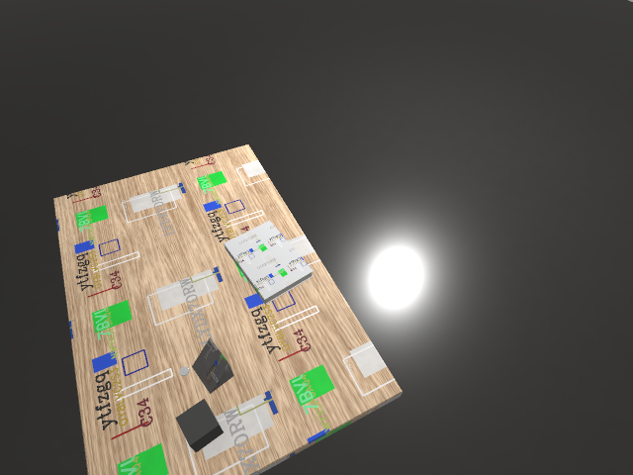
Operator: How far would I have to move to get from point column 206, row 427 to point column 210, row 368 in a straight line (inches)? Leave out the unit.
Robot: 4
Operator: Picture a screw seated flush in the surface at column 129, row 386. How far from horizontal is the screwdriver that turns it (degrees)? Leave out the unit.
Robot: 90
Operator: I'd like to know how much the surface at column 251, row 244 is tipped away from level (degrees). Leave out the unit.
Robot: 0
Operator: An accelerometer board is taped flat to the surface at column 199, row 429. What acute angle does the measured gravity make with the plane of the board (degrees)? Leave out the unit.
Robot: 89
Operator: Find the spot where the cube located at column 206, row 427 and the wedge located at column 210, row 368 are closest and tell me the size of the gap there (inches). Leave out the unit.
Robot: 1
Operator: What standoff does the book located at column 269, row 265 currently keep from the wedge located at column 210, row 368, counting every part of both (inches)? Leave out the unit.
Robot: 5
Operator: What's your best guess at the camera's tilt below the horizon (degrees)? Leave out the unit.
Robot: 51
